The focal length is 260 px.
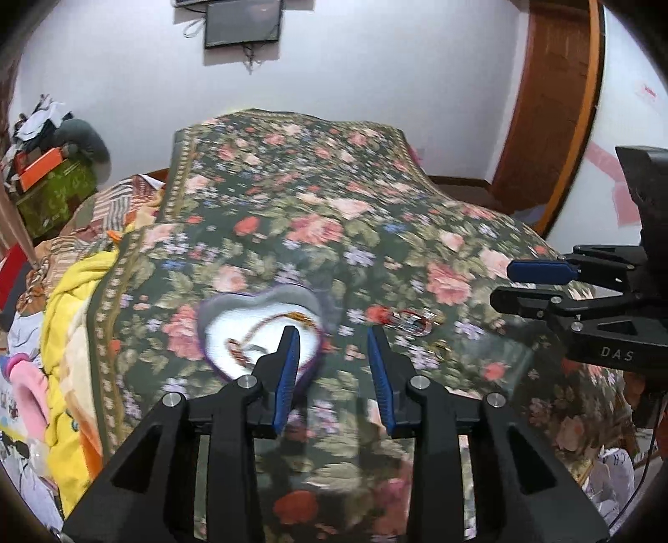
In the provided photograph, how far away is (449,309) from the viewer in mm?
245

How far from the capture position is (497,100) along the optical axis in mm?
1456

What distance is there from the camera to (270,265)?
0.252m

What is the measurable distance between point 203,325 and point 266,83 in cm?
145.2

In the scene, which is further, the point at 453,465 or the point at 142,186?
the point at 142,186

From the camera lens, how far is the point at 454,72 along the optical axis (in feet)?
4.136

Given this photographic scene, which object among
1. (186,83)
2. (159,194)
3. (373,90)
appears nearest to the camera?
(159,194)

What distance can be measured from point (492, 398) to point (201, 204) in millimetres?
522

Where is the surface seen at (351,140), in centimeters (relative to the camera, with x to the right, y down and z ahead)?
(5.1, -39.6, 71.9)

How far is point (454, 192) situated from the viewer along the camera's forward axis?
1.917 metres

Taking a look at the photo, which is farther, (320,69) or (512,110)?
(512,110)

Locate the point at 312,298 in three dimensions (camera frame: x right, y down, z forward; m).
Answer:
(-0.018, 0.023, 0.206)

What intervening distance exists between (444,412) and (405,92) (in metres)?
1.803

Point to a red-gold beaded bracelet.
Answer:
(237, 352)

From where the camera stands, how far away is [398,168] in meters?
0.734

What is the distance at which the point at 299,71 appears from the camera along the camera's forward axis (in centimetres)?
111.0

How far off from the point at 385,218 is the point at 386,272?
0.305 feet

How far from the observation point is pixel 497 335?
0.202 meters
